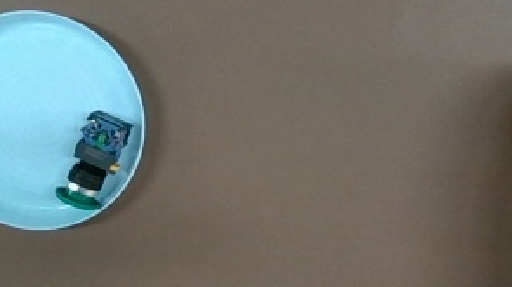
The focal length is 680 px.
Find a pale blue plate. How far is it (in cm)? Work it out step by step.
Pixel: (14, 86)
Edges: (33, 11), (33, 228)
Size in pixels = 228 - 11 = 217 px
True size ~ 18.4 cm
Distance = focal length * true size / size in pixels = 680 * 18.4 / 217 = 57.7 cm
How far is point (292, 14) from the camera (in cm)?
56.9
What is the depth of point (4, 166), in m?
0.582
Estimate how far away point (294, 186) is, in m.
0.589
